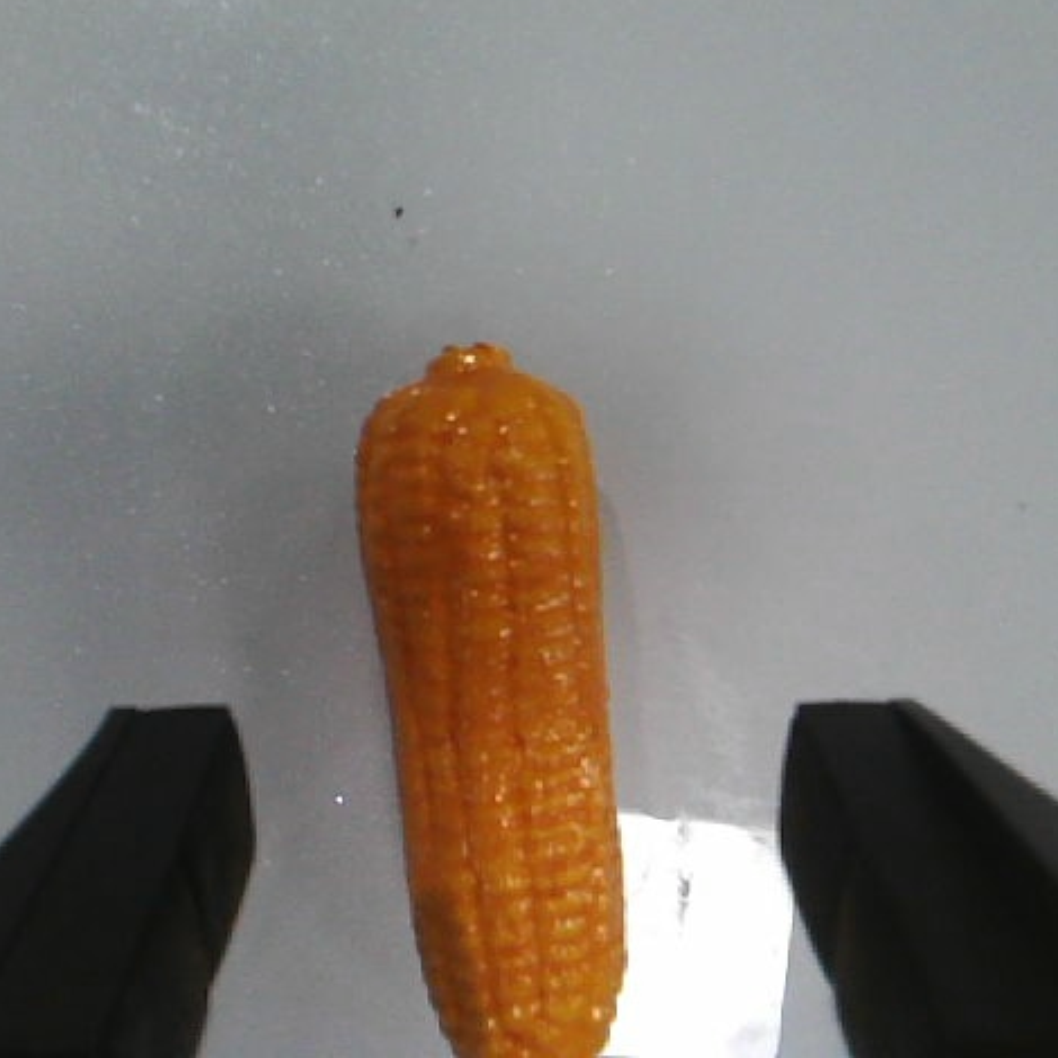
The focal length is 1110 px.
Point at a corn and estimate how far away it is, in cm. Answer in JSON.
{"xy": [478, 478], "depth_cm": 18.6}
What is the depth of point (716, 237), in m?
0.234
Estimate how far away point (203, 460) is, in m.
0.230
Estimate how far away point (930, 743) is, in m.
0.100
